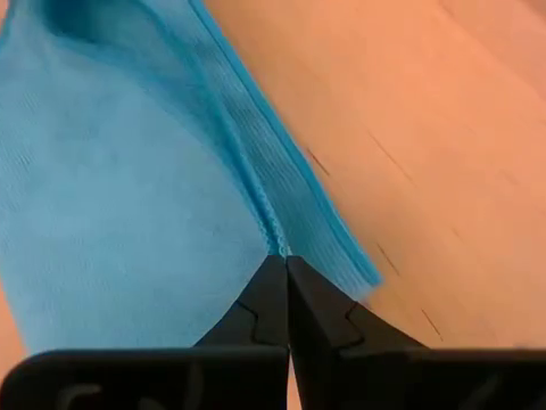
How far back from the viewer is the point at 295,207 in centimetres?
14.8

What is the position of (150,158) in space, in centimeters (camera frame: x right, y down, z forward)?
(-5.7, -2.1, 16.8)

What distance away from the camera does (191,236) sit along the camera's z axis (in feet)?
0.522

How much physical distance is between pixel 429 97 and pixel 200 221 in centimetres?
10.4

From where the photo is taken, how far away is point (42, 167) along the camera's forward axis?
0.184 m

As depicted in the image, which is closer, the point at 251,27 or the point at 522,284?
the point at 522,284

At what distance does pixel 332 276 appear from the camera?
5.57 inches

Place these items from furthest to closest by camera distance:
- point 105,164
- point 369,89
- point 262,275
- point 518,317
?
point 105,164, point 369,89, point 518,317, point 262,275

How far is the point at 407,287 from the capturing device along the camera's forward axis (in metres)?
0.137

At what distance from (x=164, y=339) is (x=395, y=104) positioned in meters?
0.136

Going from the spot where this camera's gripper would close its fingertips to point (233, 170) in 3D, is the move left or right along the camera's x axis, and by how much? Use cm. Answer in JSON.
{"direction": "left", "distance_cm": 2.2}

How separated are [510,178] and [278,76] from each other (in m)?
0.097

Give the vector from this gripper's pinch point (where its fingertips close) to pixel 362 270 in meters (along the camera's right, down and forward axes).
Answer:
(0.028, 0.006, 0.031)

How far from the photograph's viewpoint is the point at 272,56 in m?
0.161

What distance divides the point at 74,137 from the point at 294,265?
0.143 m

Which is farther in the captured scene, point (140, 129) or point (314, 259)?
point (140, 129)

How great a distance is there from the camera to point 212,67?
6.44 inches

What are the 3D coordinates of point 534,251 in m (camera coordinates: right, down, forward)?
(0.088, 0.016, 0.128)

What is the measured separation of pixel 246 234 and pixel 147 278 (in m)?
0.051

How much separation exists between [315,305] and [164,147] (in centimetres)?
11.8

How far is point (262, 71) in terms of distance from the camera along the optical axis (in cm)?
16.1

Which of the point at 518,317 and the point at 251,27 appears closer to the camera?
the point at 518,317

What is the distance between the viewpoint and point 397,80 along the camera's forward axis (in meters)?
0.145

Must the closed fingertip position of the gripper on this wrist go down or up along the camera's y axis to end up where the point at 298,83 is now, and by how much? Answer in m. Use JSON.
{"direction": "up", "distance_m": 0.070}

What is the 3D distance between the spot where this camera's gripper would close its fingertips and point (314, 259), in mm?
36

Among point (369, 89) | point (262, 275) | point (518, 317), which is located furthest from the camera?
point (369, 89)

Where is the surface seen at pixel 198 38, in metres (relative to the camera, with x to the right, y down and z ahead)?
(-0.034, -0.076, 0.167)
